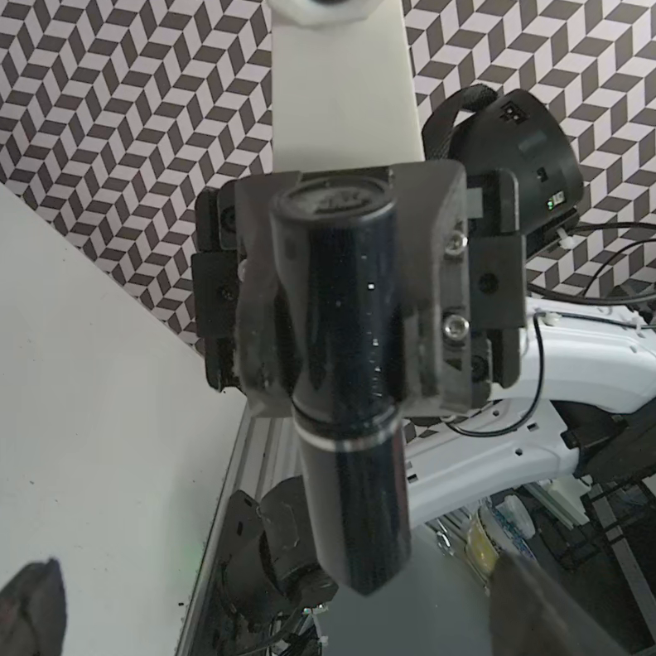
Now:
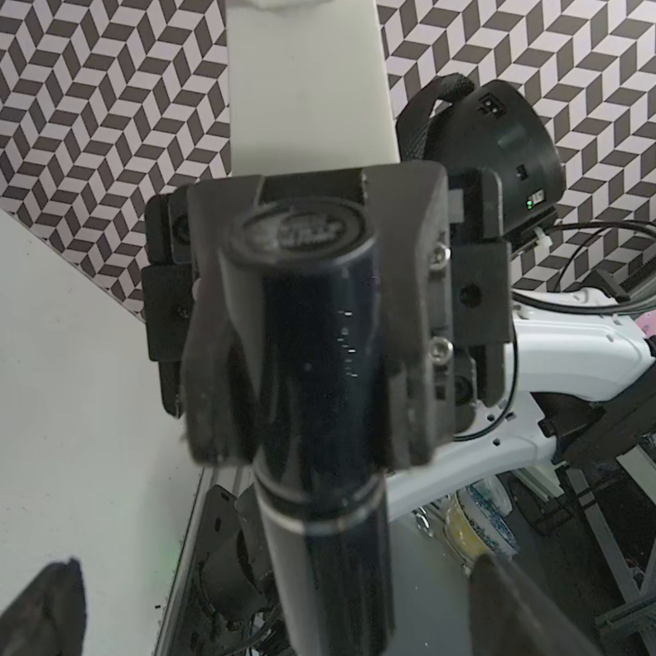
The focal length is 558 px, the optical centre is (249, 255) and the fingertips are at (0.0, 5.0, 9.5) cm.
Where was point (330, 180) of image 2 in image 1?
[360, 171]
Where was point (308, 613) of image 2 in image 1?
[339, 520]
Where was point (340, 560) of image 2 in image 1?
[361, 474]
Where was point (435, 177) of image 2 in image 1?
[454, 172]
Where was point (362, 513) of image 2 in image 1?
[381, 436]
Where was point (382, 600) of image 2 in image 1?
[397, 519]
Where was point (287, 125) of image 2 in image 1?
[323, 128]
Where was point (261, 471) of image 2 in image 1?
[300, 398]
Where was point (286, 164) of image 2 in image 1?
[321, 162]
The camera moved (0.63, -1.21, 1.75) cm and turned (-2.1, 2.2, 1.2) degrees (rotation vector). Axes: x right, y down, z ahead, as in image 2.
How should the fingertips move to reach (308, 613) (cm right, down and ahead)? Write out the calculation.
In image 1: (339, 520)
Lens distortion: small
With the camera's turn undone = (339, 520) rotated by (2.1, -2.2, -1.2) degrees = (321, 492)
Shift in y = 492 - 613 = -121 px
Pixels from centre = 492 - 255 = 237 px
Depth = (focal length * move down - pixels from centre * move ahead) / shift = (558 * (-1.21) - 237 * 1.75) / (-121) = (-675.18 - 414.75) / (-121) = -1089.93 / (-121) = 9.0 cm
Right of the camera ≈ 0.9 cm
Down from the camera ≈ 5.4 cm
From the fingertips = (right, down, depth) - fingertips = (0.9, 5.4, 9.0) - (0.0, 5.0, 9.5) = (0.9, 0.4, -0.5) cm
Would the fingertips close on that exact spot? yes
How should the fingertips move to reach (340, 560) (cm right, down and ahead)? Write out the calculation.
In image 1: (361, 474)
Lens distortion: small
With the camera's turn undone = (361, 474) rotated by (2.1, -2.2, -1.2) degrees = (342, 447)
Shift in y = 447 - 560 = -113 px
Pixels from centre = 447 - 255 = 192 px
Depth = (focal length * move down - pixels from centre * move ahead) / shift = (558 * (-1.21) - 192 * 1.75) / (-113) = (-675.18 - 336) / (-113) = -1011.18 / (-113) = 8.9 cm
Right of the camera ≈ 1.4 cm
Down from the camera ≈ 4.6 cm
From the fingertips = (right, down, depth) - fingertips = (1.4, 4.6, 8.9) - (0.0, 5.0, 9.5) = (1.4, -0.4, -0.6) cm
Would the fingertips close on that exact spot? yes
